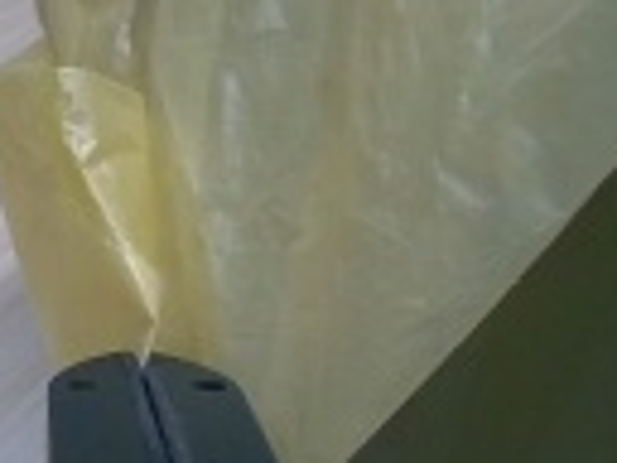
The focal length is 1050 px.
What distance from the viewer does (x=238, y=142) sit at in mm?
132

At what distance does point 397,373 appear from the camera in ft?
0.404

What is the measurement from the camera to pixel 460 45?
0.393 ft

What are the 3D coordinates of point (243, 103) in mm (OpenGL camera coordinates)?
(-8, 15, -132)

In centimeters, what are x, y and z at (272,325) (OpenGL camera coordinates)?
(-0.5, -1.1, -12.9)

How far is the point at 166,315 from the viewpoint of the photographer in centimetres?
13.5

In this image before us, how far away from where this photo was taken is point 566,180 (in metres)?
0.115

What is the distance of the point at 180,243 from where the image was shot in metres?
0.134

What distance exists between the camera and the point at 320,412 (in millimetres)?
126

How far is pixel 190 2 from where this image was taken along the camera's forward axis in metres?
0.135

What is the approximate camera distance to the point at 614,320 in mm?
161

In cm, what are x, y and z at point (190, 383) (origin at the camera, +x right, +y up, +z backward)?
(-1.2, -1.6, -10.9)
